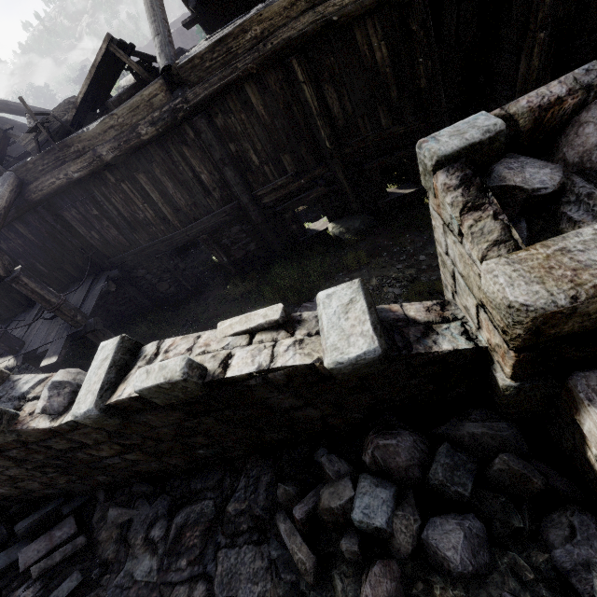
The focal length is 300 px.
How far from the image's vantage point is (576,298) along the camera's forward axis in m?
1.46

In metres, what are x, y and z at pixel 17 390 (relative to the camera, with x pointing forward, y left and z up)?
(3.45, 3.25, -1.06)

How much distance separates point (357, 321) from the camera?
2.46m

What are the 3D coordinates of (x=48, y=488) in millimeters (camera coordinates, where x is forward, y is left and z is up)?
(4523, 3795, -2877)

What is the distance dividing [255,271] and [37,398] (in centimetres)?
653

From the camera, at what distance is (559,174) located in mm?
1848

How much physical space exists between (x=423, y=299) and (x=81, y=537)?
6772 millimetres

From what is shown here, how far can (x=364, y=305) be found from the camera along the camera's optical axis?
255cm

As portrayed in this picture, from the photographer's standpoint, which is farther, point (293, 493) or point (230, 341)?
point (293, 493)

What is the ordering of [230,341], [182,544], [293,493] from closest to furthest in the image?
[230,341]
[293,493]
[182,544]

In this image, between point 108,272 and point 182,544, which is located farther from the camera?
point 108,272

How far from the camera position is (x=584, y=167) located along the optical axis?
193 centimetres

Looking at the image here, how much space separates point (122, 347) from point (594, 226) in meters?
3.84

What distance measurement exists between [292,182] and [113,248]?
549cm

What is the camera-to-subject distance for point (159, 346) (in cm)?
312

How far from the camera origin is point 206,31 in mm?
11891

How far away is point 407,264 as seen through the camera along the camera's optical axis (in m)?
6.63

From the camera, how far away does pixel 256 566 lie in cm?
336

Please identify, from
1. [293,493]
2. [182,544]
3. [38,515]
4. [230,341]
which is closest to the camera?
[230,341]

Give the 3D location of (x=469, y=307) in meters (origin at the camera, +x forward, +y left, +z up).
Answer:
(2.53, -1.45, -0.08)

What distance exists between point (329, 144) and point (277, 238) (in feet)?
9.26

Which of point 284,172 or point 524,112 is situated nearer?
point 524,112

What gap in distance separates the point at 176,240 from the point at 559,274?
340 inches
